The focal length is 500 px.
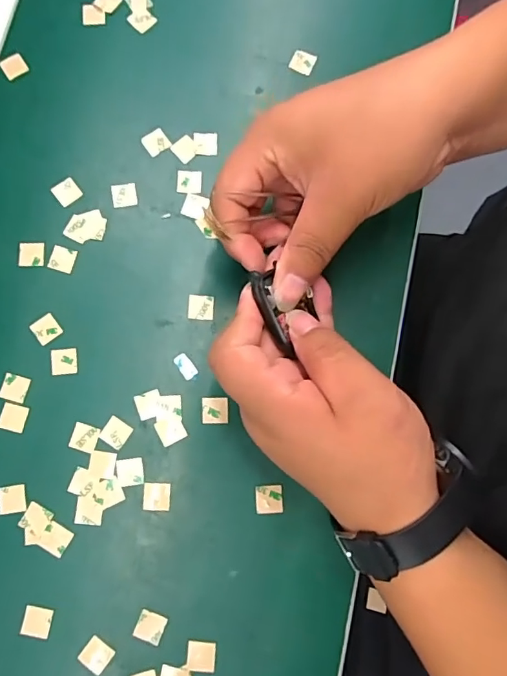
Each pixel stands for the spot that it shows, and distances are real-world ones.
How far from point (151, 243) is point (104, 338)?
0.068 m

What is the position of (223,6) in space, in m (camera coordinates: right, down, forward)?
(-0.023, -0.229, 0.355)

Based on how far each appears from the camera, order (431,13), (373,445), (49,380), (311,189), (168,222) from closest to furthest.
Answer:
(373,445)
(311,189)
(49,380)
(168,222)
(431,13)

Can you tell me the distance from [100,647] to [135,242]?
9.40 inches

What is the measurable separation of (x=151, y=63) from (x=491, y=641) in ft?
1.270

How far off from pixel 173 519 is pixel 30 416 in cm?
10.5

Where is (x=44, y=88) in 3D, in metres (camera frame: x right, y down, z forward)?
(-0.142, -0.167, 0.328)

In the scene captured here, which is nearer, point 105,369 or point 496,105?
point 496,105

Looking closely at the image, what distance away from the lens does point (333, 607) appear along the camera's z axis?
27.7 cm

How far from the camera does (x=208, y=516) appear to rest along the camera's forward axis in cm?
28.1

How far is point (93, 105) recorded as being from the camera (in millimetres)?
328

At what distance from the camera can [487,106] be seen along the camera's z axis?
0.255m

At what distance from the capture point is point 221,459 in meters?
0.289

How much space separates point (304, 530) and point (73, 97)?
313mm

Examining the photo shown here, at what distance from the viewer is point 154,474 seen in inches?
11.13

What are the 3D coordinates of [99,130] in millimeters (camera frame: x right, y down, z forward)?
(-103, -137, 326)

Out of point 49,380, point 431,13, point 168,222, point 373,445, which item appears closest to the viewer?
point 373,445

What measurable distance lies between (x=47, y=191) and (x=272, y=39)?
186 millimetres

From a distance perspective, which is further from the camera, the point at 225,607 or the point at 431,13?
the point at 431,13

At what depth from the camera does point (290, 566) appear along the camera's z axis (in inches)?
10.96

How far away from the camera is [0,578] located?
0.859 feet

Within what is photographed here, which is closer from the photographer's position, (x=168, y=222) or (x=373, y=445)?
(x=373, y=445)

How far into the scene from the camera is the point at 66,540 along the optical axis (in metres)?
0.268
